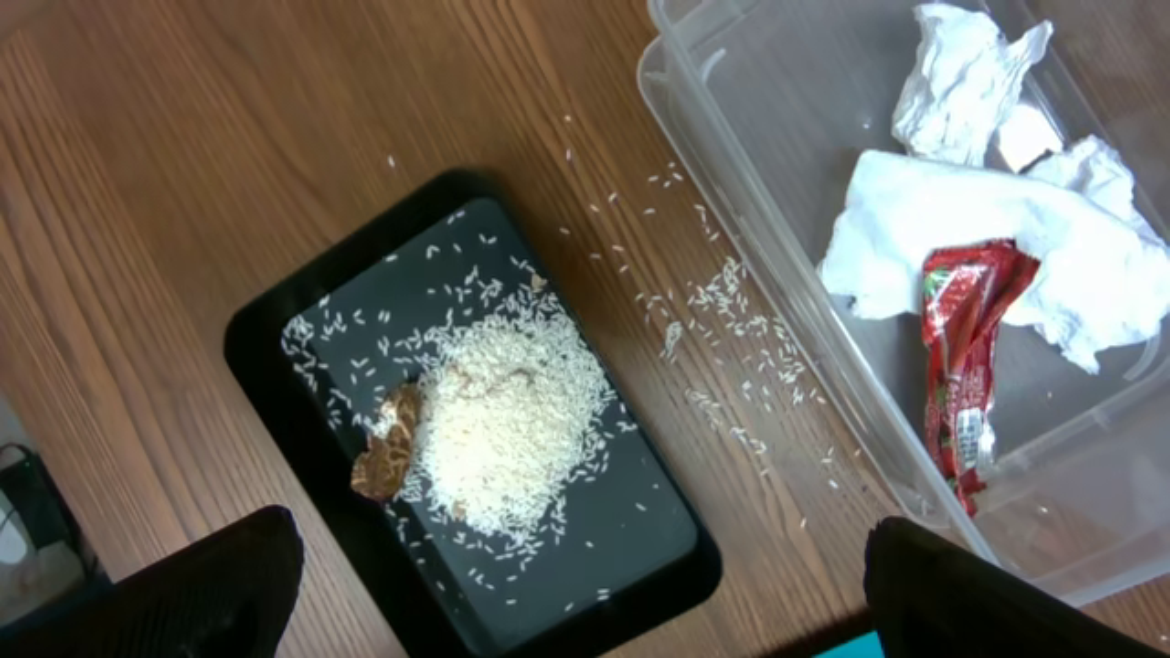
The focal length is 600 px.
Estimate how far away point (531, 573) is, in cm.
36.7
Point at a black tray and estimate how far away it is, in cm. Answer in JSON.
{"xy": [629, 547], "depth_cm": 36.0}
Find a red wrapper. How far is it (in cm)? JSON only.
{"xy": [966, 357], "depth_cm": 29.5}
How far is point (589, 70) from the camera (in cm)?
34.3
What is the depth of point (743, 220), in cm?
33.8
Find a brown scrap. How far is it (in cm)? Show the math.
Pixel: (390, 448)
Edge pixels: (367, 495), (419, 392)
Apparent size = sqrt((419 - 367)^2 + (495 - 392)^2) = 115 px
Real size ≈ 6.6 cm
Distance = focal length * real size / apparent size = 600 * 6.6 / 115 = 34.4 cm
